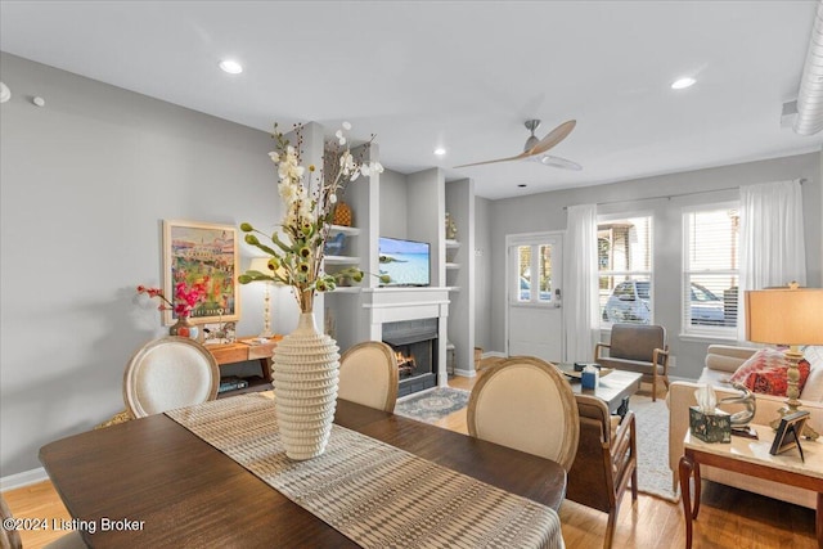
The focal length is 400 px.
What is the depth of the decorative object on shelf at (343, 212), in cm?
424.6
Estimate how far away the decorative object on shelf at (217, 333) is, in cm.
337.5
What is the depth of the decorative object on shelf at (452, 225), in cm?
554.3
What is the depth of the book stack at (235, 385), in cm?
323.8
